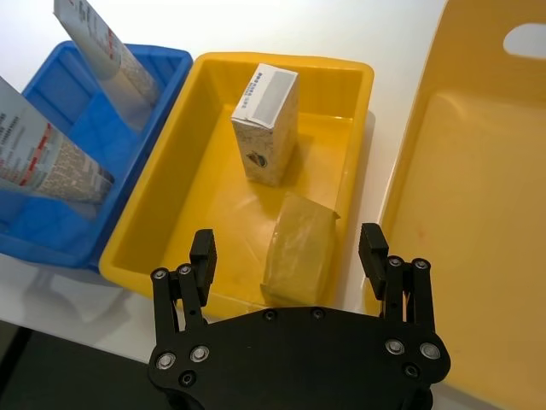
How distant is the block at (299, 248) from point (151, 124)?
20.0 centimeters
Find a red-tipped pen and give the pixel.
Red-tipped pen not visible
